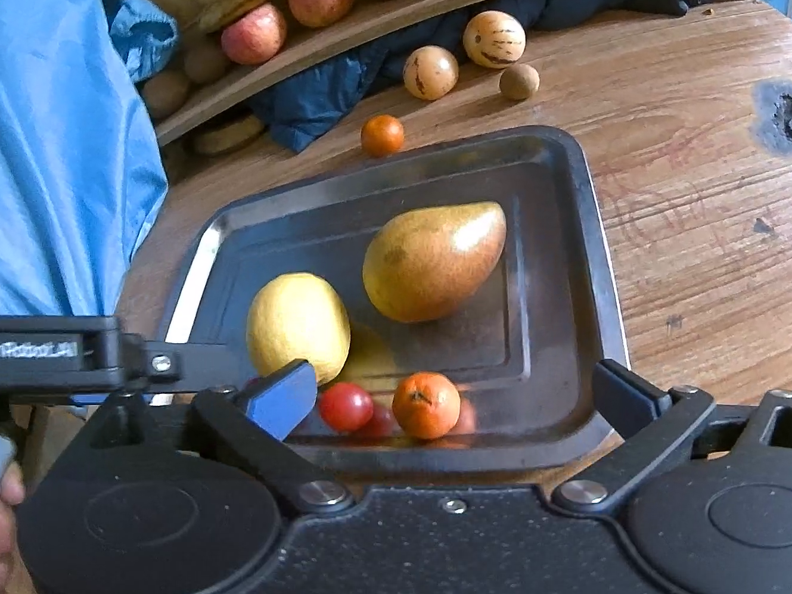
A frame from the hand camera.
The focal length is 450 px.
Report the depth value at the pear. -> ~193 mm.
Report the depth value at the lemon. -> ~198 mm.
Report the depth value at the mandarin. -> ~176 mm.
For my lab report, what is the width of the mandarin? -> ~30 mm.
